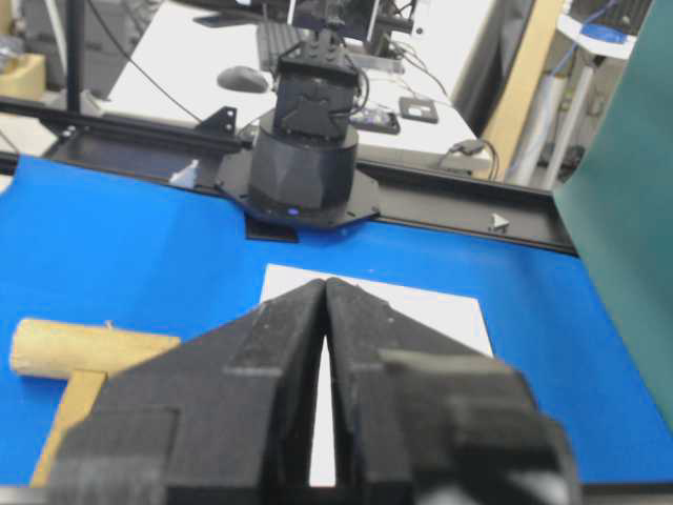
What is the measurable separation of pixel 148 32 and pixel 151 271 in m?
0.918

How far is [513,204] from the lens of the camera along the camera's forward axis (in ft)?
3.148

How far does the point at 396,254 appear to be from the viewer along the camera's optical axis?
0.775 m

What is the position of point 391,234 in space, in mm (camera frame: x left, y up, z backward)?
(-71, 34, -816)

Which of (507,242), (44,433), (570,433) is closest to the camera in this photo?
(44,433)

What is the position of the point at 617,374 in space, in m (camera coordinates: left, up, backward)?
(-0.272, -0.106, -0.650)

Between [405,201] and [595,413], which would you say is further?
[405,201]

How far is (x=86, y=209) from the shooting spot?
0.742 meters

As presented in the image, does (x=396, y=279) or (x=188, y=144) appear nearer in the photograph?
(x=396, y=279)

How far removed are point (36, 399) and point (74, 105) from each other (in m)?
0.587

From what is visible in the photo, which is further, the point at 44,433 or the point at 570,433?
the point at 570,433

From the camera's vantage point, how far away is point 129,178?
0.821 m

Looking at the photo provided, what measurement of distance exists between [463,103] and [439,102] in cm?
6.2

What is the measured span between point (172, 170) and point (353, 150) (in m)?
0.251

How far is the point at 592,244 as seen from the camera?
2.683 feet

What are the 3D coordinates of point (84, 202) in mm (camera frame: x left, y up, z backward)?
(273, 66, -754)

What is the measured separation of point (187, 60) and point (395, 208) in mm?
626

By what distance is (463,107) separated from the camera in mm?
1406

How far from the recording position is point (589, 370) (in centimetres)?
64.5

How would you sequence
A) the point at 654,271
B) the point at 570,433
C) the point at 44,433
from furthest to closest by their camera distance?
the point at 654,271, the point at 570,433, the point at 44,433

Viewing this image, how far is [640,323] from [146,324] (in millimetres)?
480

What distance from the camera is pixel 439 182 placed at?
95.6 centimetres

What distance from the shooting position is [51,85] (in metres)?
2.973
